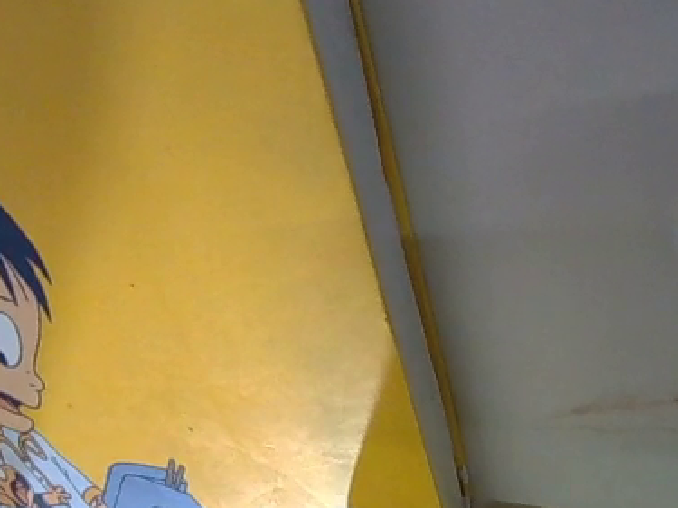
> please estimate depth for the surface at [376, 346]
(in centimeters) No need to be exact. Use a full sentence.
The estimated depth of the surface at [376, 346] from the camera is 8 centimeters.
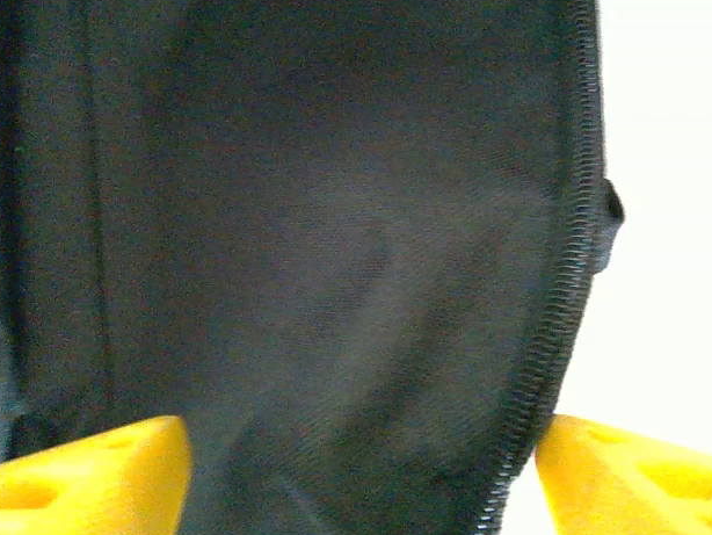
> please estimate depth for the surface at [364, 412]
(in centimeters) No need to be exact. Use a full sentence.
The estimated depth of the surface at [364, 412] from the camera is 12 centimeters.
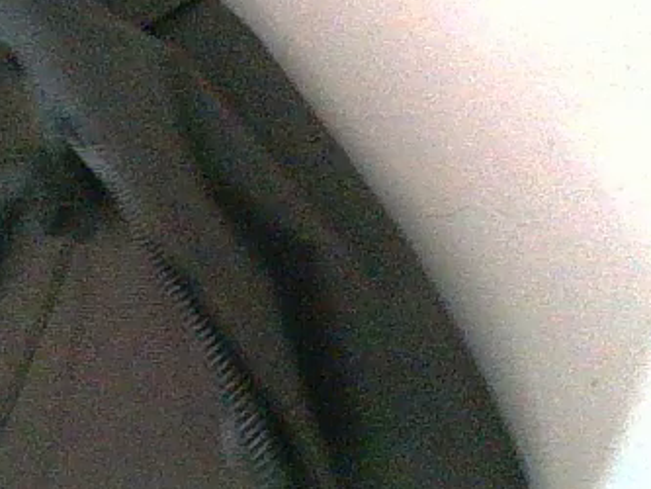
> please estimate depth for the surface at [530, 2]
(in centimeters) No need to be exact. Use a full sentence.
The estimated depth of the surface at [530, 2] from the camera is 17 centimeters.
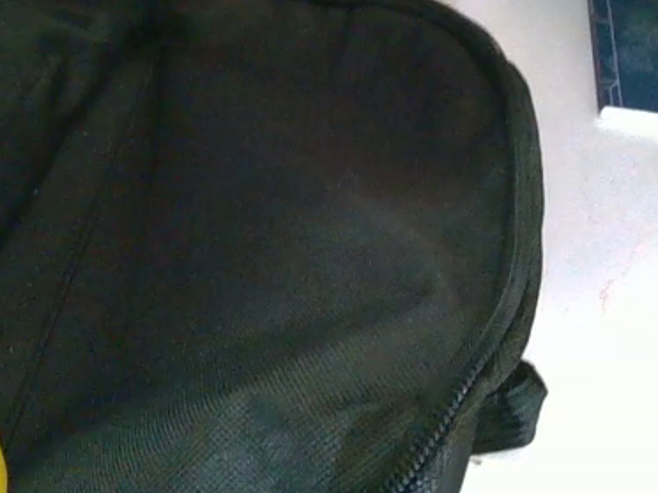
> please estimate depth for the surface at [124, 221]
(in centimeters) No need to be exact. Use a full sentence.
The estimated depth of the surface at [124, 221] from the camera is 26 centimeters.
